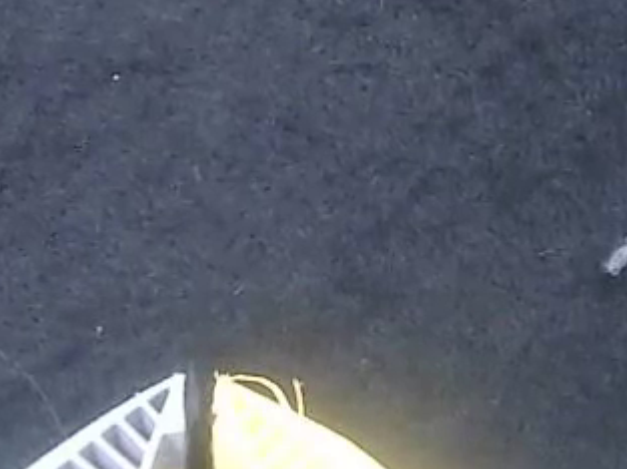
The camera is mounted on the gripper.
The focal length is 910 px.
- Tell me the distance between the surface at (x=499, y=355) and the surface at (x=33, y=449). Measure in mm. Just the number.
= 86
- the depth at the surface at (x=139, y=435)? Measure in mm. Just the number.
= 118
- How far back from the lens is the surface at (x=15, y=321)? Measure in mm. Just the number.
= 166
- Check: the surface at (x=33, y=449) nearer than 96 millimeters to camera?
= nope
- How far does the surface at (x=243, y=417) lie from the point of view of this shot? Measure in mm. Just the number.
= 123
- The surface at (x=499, y=355) closer than 420 millimeters to the lens?
= yep
- Okay, the surface at (x=321, y=459) versus the surface at (x=515, y=397): which one's closer to the camera?
= surface at (x=321, y=459)
- Report the point-to-point distance between the surface at (x=139, y=435) and the surface at (x=243, y=417). Measure in mm. Just the number.
= 14
